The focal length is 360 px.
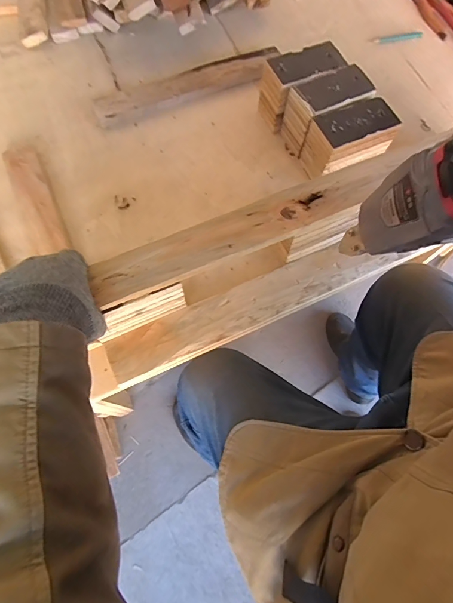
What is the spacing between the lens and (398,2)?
0.719m

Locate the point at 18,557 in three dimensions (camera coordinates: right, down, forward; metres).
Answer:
(-0.112, 0.138, 0.194)

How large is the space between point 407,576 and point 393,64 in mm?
796

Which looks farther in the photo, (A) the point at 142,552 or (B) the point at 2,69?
(A) the point at 142,552

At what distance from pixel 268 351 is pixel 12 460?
0.887 metres

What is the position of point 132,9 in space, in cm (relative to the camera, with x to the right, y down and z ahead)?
(-15.5, -48.2, 59.4)

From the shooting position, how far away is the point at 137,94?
1.982ft

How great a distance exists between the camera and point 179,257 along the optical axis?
0.407m

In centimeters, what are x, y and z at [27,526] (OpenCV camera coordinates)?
(-11.0, 12.4, 19.9)

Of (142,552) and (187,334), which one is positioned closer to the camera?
(187,334)

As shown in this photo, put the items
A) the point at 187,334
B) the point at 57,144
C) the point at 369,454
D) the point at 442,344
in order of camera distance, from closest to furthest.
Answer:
the point at 369,454 < the point at 187,334 < the point at 442,344 < the point at 57,144

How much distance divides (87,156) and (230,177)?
23.2cm

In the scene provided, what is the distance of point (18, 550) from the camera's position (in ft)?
0.639

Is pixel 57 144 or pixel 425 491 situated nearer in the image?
pixel 425 491

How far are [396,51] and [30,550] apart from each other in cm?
89.6

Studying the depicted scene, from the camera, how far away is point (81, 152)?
1.897 feet

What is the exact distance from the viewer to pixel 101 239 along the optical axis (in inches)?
20.77

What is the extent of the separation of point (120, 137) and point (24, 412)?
0.502 m

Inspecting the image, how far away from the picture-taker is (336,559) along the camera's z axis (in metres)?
0.353

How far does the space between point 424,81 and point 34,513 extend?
2.766 ft

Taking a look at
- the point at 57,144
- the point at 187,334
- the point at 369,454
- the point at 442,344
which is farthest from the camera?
the point at 57,144

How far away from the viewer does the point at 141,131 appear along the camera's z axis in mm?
599

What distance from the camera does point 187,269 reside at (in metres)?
0.403
